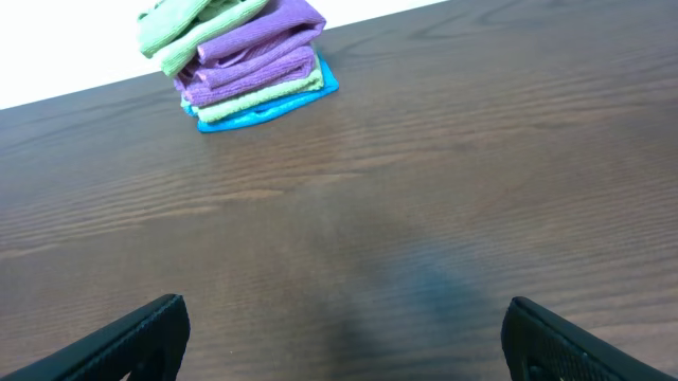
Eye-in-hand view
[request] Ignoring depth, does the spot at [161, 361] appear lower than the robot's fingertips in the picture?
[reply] Yes.
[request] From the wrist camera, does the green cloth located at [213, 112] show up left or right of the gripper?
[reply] Left!
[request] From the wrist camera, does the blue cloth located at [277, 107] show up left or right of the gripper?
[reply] Left!
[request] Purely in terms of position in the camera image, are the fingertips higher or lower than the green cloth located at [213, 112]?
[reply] The fingertips are lower in the camera image.
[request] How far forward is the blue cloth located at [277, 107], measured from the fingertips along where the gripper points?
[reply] Looks like 33.3cm.
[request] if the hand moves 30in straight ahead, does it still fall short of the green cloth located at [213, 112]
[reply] no
